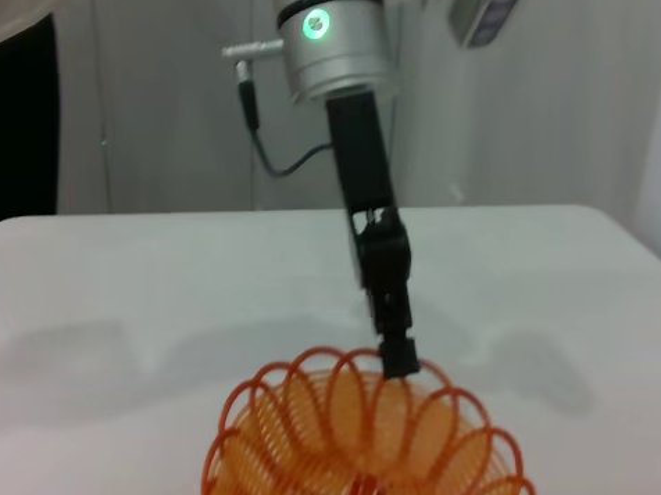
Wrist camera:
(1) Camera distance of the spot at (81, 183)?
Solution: 2159 millimeters from the camera.
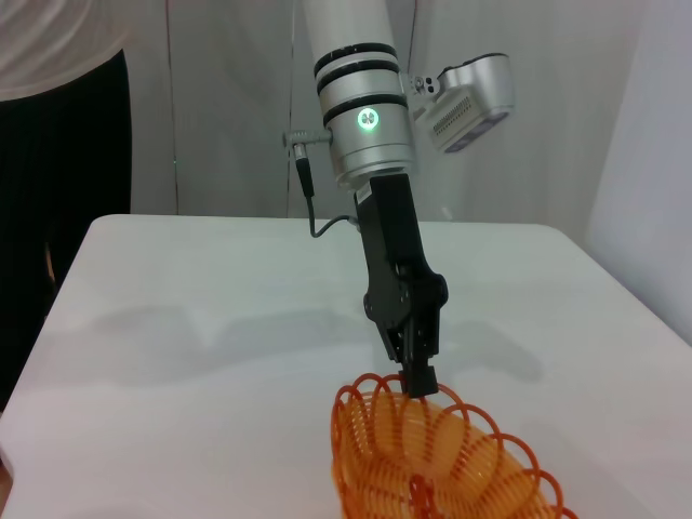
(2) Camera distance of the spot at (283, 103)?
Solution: 2116 millimeters from the camera.
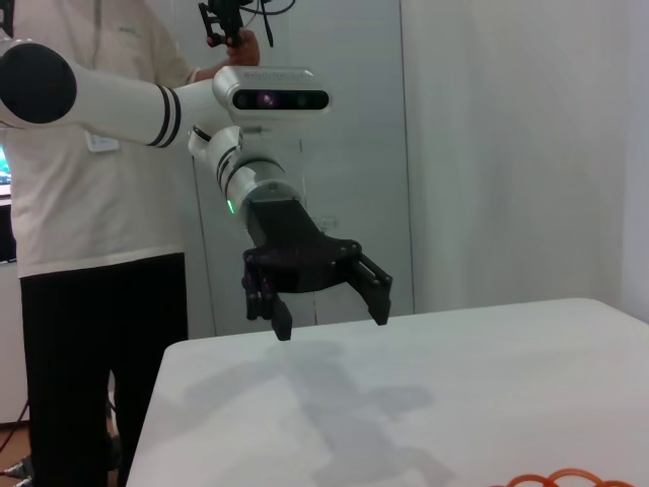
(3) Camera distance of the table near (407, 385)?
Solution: 659 millimeters from the camera.
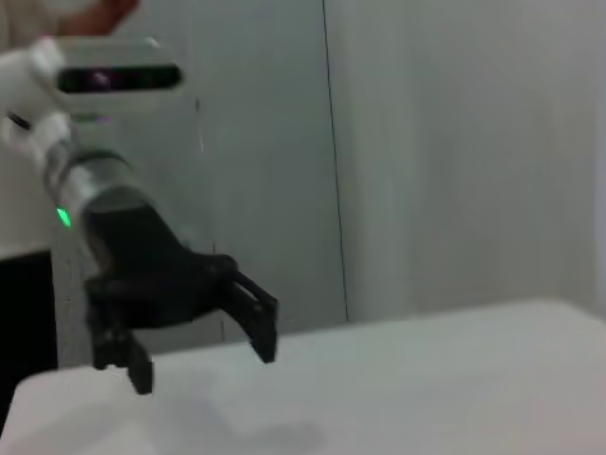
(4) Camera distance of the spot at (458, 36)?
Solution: 1358 millimeters from the camera.
